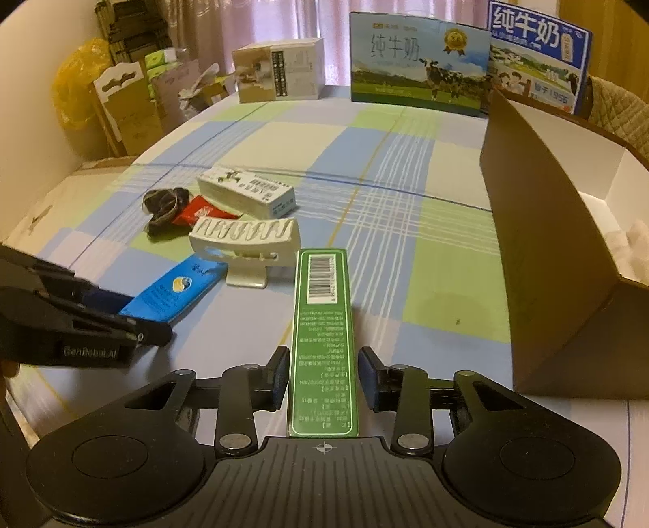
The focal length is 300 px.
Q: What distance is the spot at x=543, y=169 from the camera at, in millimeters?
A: About 166 millimeters
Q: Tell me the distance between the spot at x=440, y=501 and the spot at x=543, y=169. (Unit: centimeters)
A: About 22.0 centimeters
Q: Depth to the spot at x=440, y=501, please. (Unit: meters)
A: About 0.040 meters
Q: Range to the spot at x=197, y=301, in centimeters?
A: About 23.3 centimeters
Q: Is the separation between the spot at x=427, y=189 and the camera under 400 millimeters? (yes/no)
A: Yes
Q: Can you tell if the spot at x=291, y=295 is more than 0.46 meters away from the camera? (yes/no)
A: No
